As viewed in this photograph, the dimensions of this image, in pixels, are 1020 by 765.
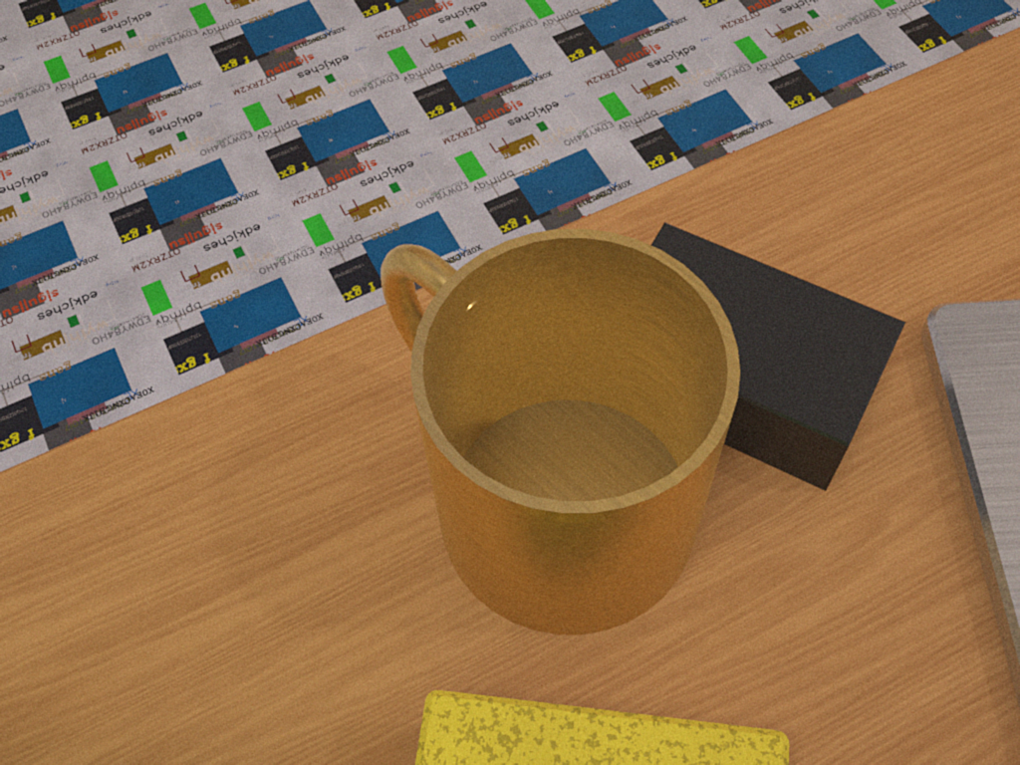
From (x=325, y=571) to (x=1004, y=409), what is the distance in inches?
8.71

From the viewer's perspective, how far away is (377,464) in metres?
0.38

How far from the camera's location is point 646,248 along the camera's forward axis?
0.31 m

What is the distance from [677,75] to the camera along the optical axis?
129.6 centimetres

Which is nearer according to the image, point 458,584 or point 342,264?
point 458,584

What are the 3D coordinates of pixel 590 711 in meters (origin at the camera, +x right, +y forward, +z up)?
(0.021, 0.302, -0.085)

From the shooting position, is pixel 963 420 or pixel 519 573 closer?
pixel 519 573

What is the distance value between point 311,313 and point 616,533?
0.91 meters

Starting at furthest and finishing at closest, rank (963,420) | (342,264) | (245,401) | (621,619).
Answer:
1. (342,264)
2. (245,401)
3. (963,420)
4. (621,619)

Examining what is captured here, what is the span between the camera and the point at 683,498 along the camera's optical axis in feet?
0.94

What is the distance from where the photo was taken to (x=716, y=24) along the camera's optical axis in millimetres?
1332

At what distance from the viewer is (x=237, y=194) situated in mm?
1230

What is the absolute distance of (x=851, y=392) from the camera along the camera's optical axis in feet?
1.15

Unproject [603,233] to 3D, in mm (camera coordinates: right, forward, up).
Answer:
(25, 309, 39)

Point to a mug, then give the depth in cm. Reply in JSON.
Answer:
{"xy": [567, 418], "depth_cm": 38.4}

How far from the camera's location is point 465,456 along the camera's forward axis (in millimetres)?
378

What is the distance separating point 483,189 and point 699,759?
97.9 centimetres

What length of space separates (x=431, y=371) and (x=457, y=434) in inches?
2.26
